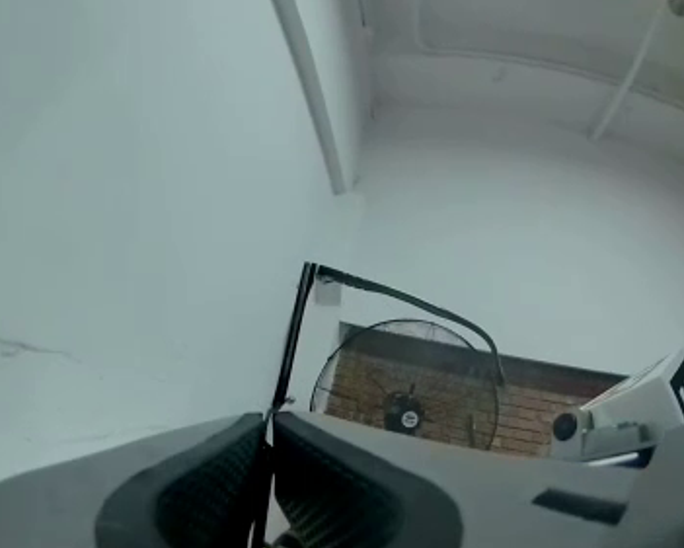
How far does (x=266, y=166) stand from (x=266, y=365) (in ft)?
2.529

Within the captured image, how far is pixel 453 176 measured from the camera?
188.4cm

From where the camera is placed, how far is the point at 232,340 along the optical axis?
0.842 m

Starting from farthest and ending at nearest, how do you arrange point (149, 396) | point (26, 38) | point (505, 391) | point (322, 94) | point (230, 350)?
point (505, 391), point (322, 94), point (230, 350), point (149, 396), point (26, 38)

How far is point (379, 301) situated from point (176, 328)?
1.208 meters

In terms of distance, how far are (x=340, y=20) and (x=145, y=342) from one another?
156.9cm

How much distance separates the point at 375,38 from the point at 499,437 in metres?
2.552

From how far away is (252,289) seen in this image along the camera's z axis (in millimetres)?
918

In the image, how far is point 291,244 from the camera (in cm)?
119.5

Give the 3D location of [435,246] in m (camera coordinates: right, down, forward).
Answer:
(0.538, -0.153, 1.721)

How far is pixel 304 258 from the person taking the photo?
140.5 centimetres

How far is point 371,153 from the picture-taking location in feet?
6.649

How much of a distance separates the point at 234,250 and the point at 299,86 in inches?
28.04

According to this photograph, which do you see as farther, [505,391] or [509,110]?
[509,110]

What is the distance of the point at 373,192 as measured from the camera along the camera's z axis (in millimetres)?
1901

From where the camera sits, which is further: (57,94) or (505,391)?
(505,391)

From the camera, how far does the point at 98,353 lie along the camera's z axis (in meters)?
0.376

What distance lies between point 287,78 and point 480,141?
62.77 inches

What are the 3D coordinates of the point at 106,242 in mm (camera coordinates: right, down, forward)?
(-370, -51, 368)

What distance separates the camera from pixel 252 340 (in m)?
0.980

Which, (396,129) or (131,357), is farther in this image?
(396,129)

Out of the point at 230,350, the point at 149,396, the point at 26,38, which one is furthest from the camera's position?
the point at 230,350

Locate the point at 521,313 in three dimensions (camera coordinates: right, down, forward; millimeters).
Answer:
(969, 205, 1550)
